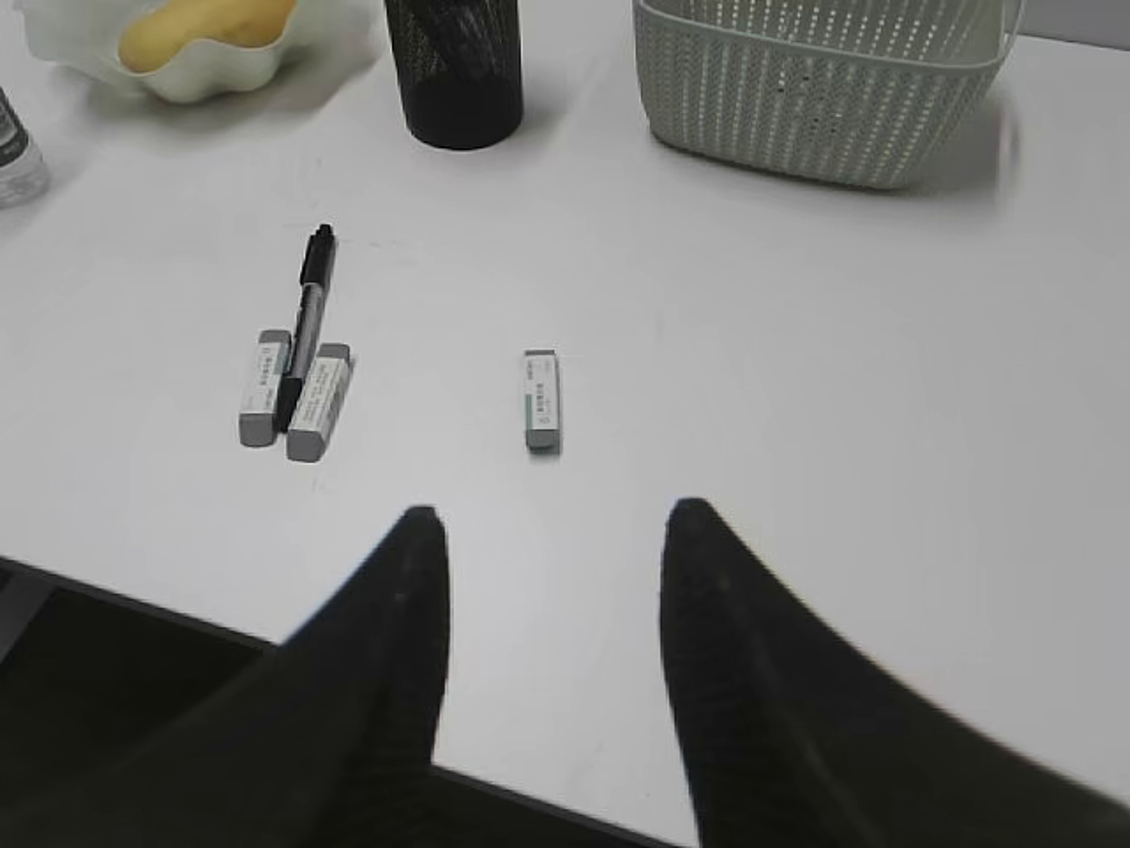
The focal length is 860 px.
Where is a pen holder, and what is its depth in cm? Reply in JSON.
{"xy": [456, 48], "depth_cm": 46.4}
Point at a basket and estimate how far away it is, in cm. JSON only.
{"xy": [850, 92], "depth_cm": 42.8}
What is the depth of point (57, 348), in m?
0.42
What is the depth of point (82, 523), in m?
0.36
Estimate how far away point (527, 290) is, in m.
0.45
